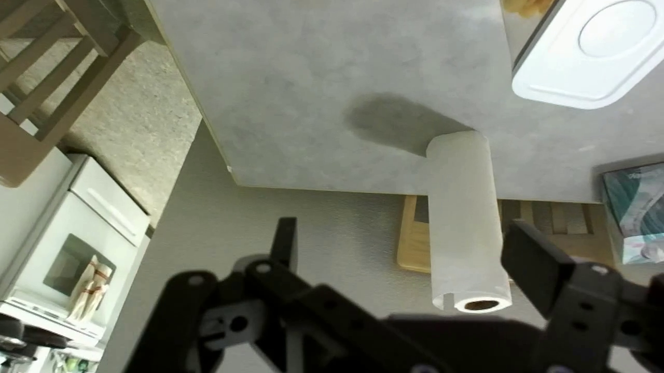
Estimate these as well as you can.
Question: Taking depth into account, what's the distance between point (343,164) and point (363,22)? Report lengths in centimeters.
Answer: 31.4

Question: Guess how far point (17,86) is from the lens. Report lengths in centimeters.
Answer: 78.3

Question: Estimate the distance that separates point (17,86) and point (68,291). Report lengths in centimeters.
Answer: 185.6

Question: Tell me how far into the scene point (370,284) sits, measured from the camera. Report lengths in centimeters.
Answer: 80.4

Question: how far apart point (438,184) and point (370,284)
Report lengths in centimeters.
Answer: 29.1

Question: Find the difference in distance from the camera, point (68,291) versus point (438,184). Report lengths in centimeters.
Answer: 157.9

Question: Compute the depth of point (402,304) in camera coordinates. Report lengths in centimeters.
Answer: 77.1

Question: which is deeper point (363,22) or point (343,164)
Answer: point (343,164)

